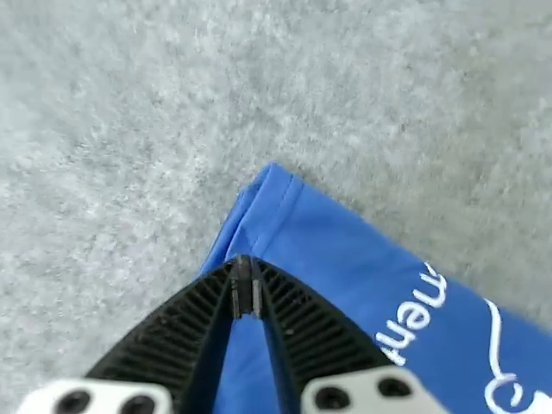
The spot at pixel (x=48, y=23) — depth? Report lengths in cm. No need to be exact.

The distance between the lens and the spot at pixel (x=48, y=23) is 15 cm.

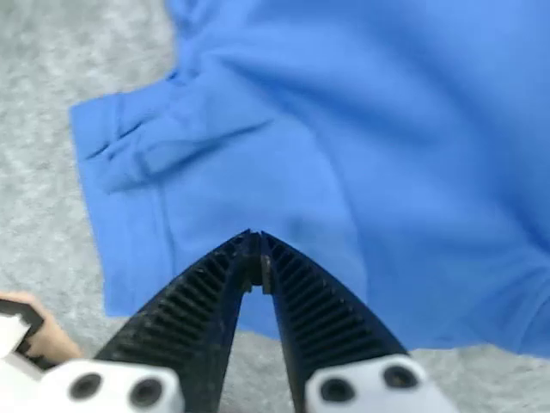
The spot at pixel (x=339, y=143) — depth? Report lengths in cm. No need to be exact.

The distance between the lens and the spot at pixel (x=339, y=143) is 14 cm.

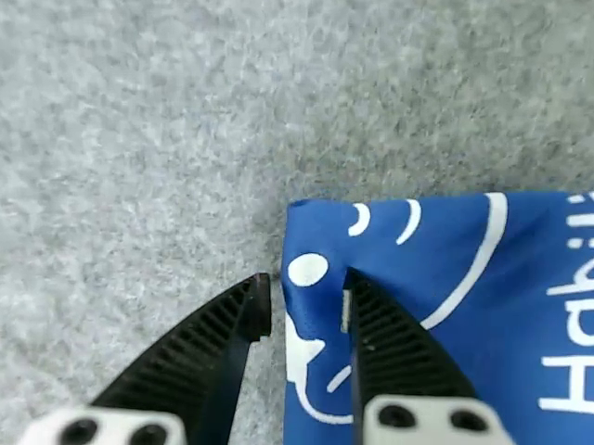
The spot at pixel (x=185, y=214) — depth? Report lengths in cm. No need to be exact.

The distance between the lens and the spot at pixel (x=185, y=214) is 12 cm.

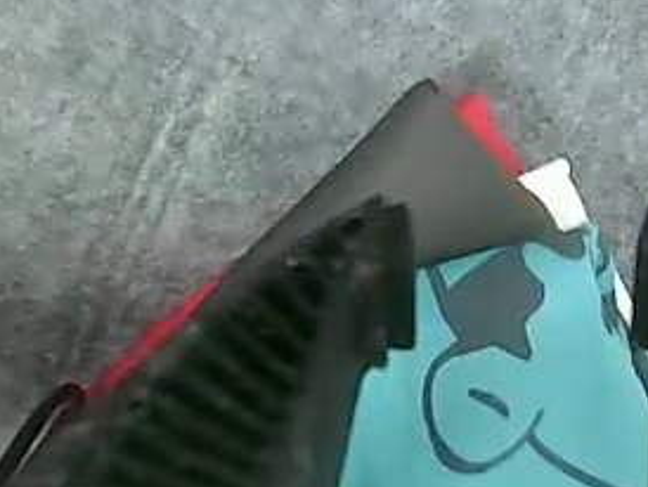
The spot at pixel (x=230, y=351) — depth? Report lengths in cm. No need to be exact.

The distance between the lens and the spot at pixel (x=230, y=351) is 11 cm.

